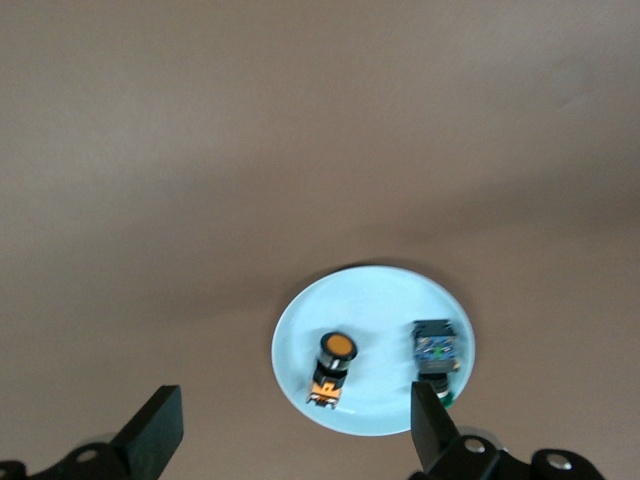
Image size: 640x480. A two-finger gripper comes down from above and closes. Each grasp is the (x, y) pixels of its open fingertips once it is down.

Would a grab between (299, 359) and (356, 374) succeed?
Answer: Yes

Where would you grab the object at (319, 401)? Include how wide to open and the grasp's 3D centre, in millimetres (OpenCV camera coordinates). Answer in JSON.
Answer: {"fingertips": [[303, 352], [356, 365]], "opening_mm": 51, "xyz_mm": [6, 106, 360]}

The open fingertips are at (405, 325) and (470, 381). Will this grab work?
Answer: Yes

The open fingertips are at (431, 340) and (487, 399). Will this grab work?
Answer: No

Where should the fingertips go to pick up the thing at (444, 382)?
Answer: [[397, 339], [476, 310]]

